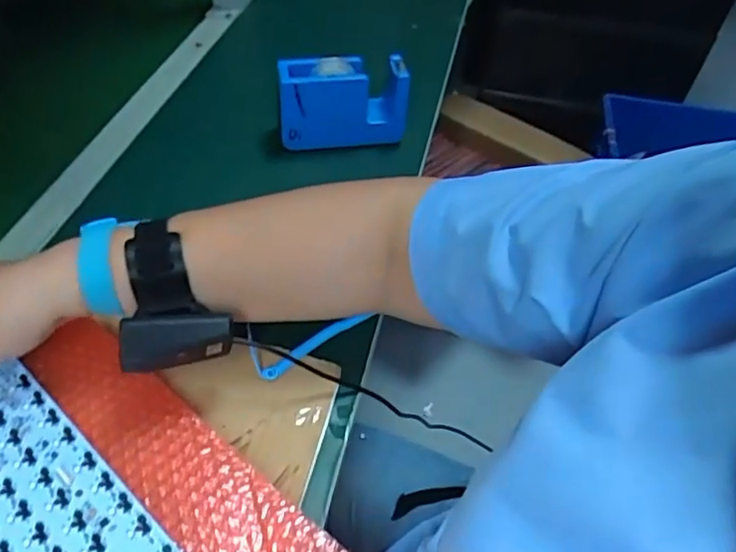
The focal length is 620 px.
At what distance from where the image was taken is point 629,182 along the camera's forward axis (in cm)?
30.8

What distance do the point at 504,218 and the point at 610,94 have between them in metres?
1.464

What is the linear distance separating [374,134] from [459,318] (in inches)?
12.62

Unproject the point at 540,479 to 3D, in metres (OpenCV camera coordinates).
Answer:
(0.071, 0.085, 0.260)

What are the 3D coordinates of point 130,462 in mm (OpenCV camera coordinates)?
(-150, 117, 380)

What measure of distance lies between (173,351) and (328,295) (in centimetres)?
11.0

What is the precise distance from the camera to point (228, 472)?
380mm

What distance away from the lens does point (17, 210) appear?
3.643ft

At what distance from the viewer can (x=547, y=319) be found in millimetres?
314

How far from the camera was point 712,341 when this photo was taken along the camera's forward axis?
24.5 cm

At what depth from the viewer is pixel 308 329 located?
452mm

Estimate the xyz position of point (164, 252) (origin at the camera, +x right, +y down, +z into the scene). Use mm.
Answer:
(-129, -15, 385)

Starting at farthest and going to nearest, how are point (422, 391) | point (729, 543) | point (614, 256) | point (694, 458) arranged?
point (422, 391) → point (614, 256) → point (694, 458) → point (729, 543)

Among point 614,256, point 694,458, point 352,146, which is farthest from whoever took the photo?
point 352,146

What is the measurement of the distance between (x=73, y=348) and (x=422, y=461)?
0.378 metres

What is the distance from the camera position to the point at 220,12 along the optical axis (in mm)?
848

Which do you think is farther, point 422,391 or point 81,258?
point 422,391

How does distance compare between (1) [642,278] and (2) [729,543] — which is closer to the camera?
(2) [729,543]

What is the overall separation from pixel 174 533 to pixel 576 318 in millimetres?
253

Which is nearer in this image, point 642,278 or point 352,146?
point 642,278

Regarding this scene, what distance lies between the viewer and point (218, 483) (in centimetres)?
37.5

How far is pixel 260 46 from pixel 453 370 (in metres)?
0.509

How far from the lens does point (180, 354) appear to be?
1.254ft
